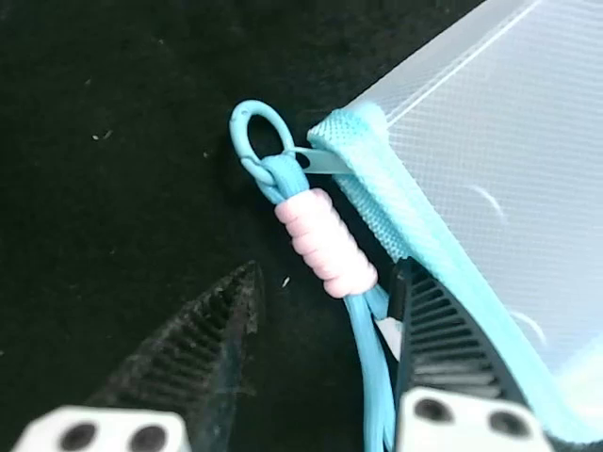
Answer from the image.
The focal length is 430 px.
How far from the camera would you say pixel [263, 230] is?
5.1 inches
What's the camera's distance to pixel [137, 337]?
5.0 inches
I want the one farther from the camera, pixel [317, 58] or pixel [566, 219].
pixel [566, 219]
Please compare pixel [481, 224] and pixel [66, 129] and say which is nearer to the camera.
pixel [66, 129]
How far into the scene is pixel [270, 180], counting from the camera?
4.8 inches
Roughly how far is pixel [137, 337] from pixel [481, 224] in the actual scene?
4.5 inches
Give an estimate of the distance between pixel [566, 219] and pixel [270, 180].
4.0 inches
